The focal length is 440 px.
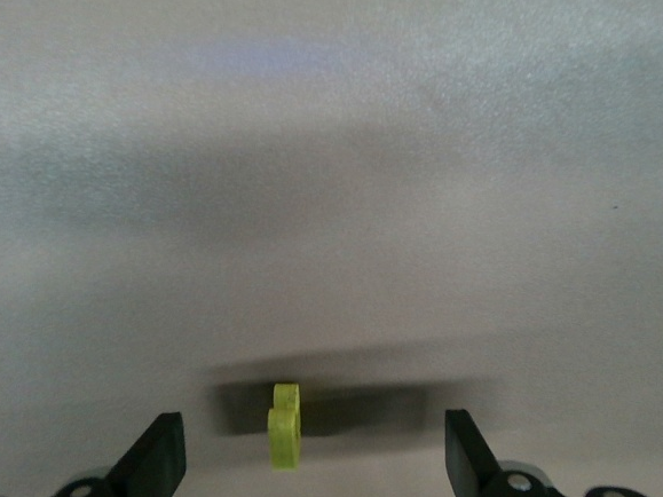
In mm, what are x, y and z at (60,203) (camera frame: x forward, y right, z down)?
(143, -87, -14)

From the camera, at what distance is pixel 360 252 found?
14.5 centimetres

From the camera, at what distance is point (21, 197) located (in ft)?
0.471

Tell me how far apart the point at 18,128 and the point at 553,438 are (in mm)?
210

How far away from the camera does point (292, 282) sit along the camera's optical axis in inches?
5.83

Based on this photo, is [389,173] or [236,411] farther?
[236,411]

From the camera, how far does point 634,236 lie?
14.1 cm

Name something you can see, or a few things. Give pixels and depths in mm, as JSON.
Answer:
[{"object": "yellow letter", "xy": [284, 424], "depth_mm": 139}]

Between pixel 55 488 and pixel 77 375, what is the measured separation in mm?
52

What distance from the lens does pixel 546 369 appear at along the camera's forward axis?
0.505 feet

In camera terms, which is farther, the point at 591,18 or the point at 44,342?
the point at 44,342

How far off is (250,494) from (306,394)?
0.050 metres

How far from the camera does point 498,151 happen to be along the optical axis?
0.445 feet

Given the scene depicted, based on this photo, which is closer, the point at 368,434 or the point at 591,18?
the point at 591,18

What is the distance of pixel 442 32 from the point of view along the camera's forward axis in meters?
0.127

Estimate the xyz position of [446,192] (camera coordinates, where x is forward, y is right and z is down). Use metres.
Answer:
(0.139, 0.036, -0.018)

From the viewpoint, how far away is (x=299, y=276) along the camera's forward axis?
0.148 metres

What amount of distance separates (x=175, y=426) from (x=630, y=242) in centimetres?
16.0
